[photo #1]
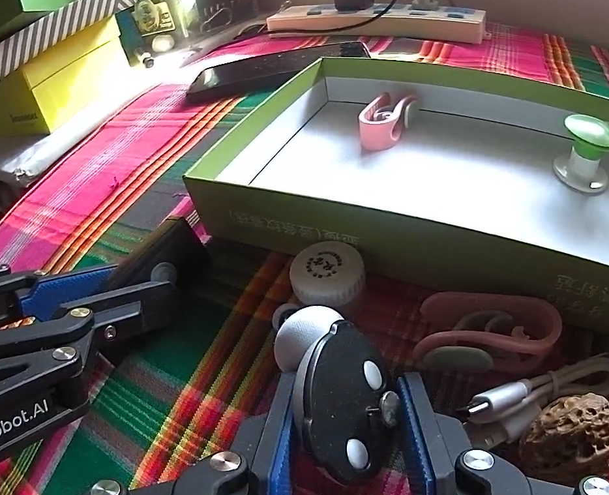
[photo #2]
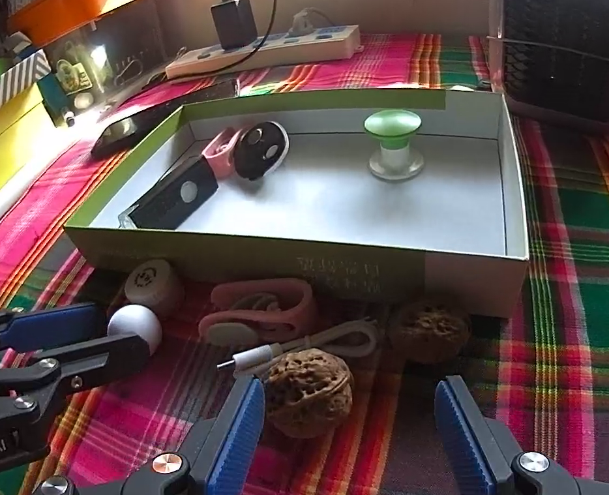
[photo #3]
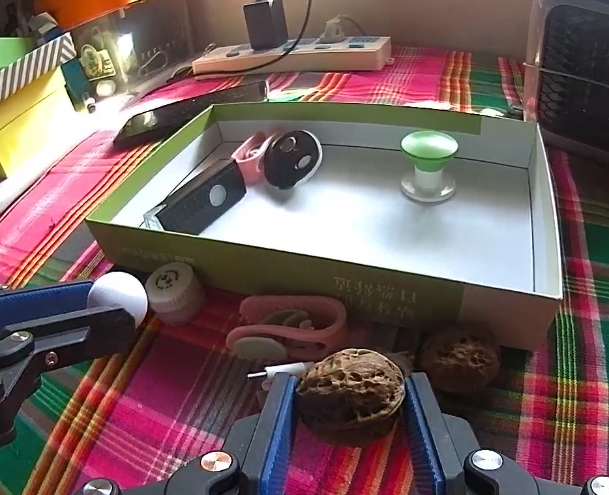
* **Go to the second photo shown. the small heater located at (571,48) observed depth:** 7.8 inches
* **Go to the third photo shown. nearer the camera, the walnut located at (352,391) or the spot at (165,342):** The walnut located at (352,391)
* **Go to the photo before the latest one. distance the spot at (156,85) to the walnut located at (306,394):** 19.9 inches
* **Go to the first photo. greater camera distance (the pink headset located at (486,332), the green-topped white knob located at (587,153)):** The green-topped white knob
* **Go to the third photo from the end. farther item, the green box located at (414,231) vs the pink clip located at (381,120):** The pink clip
